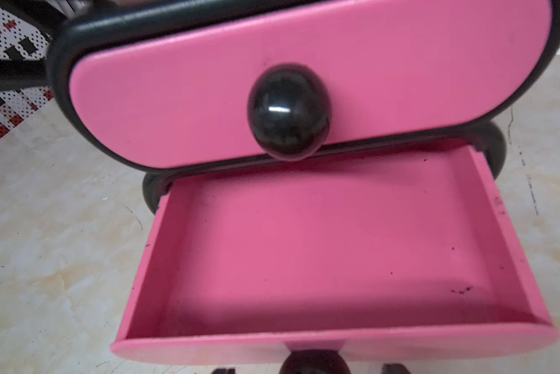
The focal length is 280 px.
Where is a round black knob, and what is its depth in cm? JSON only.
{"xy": [290, 104], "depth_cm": 9.5}
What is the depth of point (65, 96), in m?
0.115
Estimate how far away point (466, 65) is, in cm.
10.3
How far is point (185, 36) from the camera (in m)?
0.099
